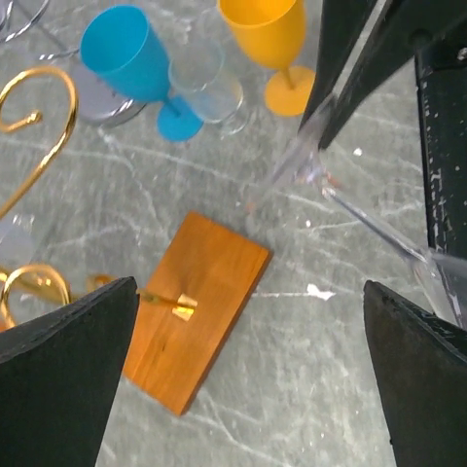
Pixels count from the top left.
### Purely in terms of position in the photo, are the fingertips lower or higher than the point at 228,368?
The fingertips are higher in the photo.

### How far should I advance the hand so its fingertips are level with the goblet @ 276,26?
Estimated 0.33 m.

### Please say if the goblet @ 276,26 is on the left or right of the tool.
Right, I think.

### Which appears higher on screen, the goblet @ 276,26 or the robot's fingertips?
The goblet @ 276,26 is higher in the picture.

